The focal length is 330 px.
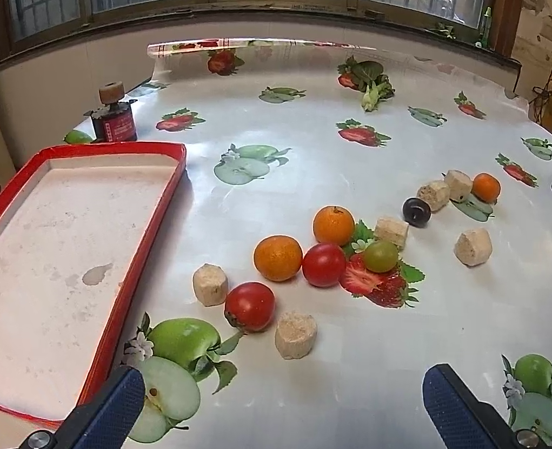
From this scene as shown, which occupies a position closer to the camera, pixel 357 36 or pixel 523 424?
pixel 523 424

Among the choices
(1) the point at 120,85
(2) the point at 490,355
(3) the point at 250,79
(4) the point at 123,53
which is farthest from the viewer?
(4) the point at 123,53

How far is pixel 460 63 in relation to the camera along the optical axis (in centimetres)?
116.9

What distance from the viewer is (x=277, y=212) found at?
30.9 cm

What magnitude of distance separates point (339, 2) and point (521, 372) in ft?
4.87

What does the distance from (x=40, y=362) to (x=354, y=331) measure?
0.23 metres

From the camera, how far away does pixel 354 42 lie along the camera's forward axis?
4.002 feet

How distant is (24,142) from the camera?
63.91 inches

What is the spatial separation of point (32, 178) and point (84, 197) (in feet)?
0.32

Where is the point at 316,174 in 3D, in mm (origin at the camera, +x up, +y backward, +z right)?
(55, -362, 43)

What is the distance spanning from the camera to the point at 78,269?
245 millimetres

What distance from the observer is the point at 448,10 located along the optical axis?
119.2 cm

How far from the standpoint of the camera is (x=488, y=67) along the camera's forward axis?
3.743 ft

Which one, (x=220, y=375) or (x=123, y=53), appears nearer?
(x=220, y=375)

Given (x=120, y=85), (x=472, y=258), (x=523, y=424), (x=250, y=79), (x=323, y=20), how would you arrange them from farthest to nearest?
(x=323, y=20) → (x=250, y=79) → (x=120, y=85) → (x=472, y=258) → (x=523, y=424)

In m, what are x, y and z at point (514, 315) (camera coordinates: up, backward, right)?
(-0.070, -0.223, 0.204)

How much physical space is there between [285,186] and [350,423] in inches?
9.36

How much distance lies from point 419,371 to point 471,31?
5.079ft

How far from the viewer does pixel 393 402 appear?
0.17 m

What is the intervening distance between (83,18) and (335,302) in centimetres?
185.6

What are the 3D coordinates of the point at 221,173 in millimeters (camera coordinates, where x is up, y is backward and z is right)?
(57, -360, -59)

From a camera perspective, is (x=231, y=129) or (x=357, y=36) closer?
(x=231, y=129)

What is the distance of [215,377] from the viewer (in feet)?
0.61
